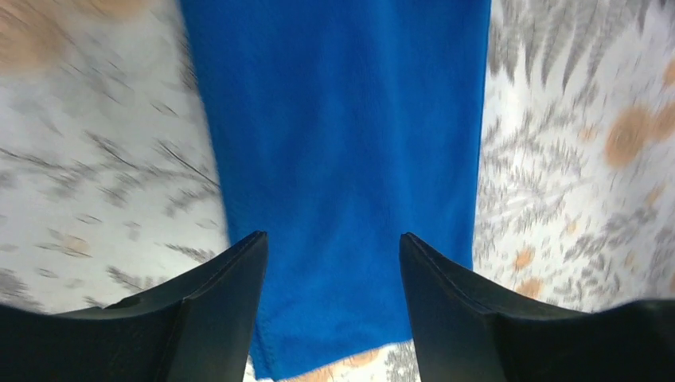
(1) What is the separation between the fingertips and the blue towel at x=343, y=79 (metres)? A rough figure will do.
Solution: about 0.08 meters
